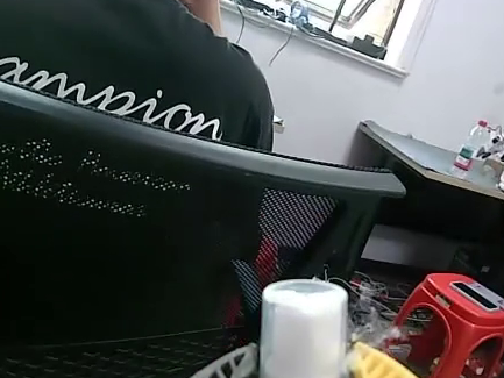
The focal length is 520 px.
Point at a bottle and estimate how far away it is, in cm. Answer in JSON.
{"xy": [478, 140], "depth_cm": 185.3}
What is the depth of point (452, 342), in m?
1.590
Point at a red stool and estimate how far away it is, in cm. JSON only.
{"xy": [473, 320], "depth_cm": 154.9}
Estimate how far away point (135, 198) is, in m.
0.407
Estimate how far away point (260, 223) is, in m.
0.479
